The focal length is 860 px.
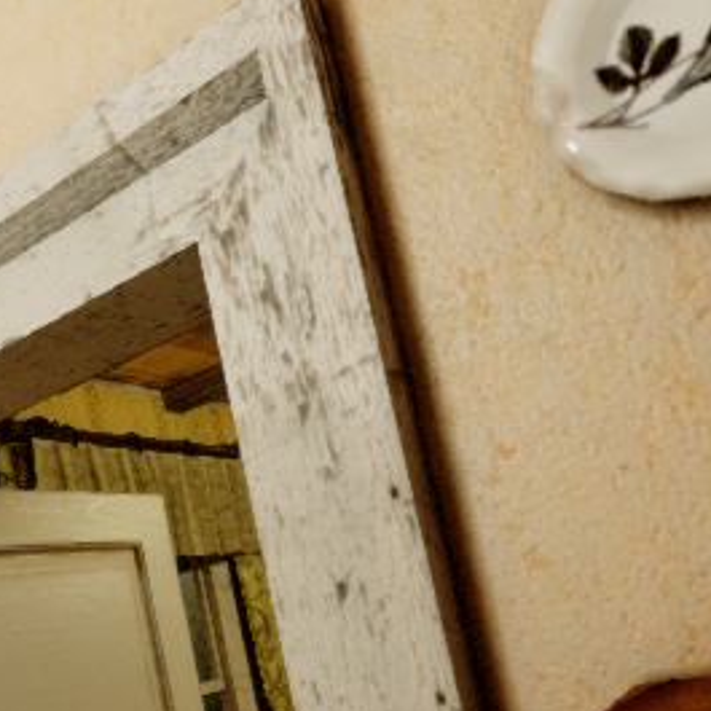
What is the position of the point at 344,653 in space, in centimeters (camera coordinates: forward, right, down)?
(88, -1, 32)

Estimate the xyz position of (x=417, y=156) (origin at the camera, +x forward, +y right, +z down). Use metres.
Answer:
(0.96, 0.05, -0.19)

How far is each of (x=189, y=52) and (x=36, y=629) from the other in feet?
4.70

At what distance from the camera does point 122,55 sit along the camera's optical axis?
1164 millimetres

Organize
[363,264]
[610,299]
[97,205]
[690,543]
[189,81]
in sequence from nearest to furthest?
[690,543], [610,299], [363,264], [189,81], [97,205]

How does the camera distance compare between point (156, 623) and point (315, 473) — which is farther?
point (156, 623)

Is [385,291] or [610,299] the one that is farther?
[385,291]

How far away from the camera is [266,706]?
4.07 metres

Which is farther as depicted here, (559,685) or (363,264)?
(363,264)

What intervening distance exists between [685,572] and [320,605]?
350 millimetres

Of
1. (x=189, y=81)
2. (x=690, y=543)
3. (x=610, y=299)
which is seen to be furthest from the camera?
(x=189, y=81)

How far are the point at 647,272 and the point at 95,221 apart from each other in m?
0.66

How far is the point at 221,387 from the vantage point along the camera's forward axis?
4.08 metres

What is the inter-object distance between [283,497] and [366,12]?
20.1 inches

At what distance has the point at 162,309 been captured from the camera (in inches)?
47.9

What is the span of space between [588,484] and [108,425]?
3.23 m

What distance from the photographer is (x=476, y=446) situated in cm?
88

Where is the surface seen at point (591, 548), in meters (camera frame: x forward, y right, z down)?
(0.81, 0.21, 0.18)

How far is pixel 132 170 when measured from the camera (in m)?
1.10

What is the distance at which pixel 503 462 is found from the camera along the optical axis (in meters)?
0.86

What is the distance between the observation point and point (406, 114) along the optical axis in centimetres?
97

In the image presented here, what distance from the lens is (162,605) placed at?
2358 millimetres

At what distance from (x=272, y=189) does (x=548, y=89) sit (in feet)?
0.98
